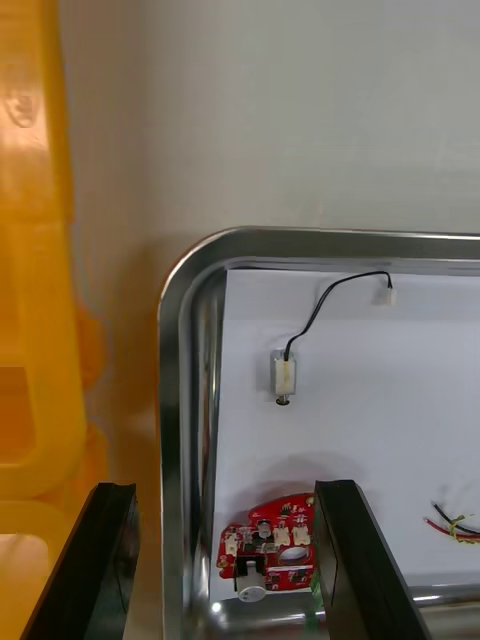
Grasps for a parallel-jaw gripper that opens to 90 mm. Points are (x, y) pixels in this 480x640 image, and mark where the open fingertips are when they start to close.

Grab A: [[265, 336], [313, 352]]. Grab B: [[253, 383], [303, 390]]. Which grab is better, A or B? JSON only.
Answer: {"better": "B", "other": "slips"}

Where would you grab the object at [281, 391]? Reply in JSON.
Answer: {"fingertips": [[248, 367], [314, 375]]}

